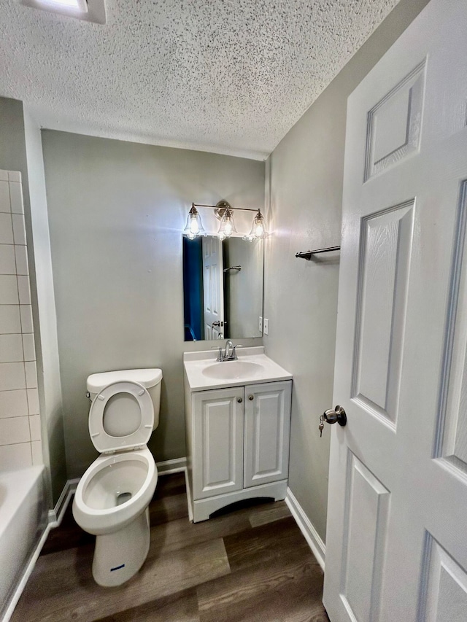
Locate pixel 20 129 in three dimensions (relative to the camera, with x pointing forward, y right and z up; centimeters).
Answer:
(128, -109, 94)

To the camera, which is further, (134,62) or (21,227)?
(21,227)

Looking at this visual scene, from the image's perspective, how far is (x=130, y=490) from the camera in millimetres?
1431

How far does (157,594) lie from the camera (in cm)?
113

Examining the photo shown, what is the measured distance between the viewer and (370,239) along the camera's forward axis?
736mm

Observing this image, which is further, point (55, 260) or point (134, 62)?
point (55, 260)

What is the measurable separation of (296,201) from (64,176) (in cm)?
143

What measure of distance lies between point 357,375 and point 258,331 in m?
1.19

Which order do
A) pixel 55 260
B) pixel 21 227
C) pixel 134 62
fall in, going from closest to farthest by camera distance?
pixel 134 62, pixel 21 227, pixel 55 260

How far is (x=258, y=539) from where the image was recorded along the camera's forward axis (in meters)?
1.38

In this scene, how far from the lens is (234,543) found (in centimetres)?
136

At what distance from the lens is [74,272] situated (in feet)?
5.23

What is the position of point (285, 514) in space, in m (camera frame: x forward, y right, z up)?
(1.54, 0.32, -1.26)

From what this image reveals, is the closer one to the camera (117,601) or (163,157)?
(117,601)

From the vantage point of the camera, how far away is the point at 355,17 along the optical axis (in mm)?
861

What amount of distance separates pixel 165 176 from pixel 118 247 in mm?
576

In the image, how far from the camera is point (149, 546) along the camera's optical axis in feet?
4.40

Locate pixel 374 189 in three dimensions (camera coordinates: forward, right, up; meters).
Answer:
(0.71, 0.41, 0.35)

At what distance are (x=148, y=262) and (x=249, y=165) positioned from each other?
1026mm

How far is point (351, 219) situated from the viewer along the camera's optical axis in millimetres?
815

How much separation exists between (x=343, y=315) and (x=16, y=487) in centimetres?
180

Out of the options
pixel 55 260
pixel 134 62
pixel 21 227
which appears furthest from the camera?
pixel 55 260

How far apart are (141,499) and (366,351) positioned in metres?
1.22
